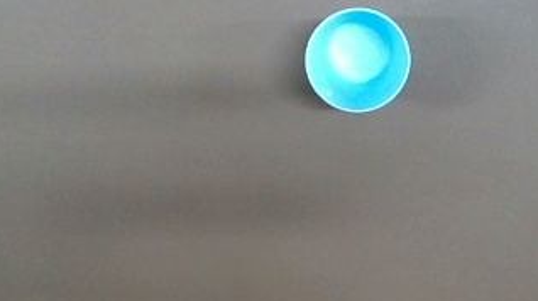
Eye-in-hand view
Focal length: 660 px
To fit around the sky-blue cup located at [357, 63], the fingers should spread 83 millimeters.
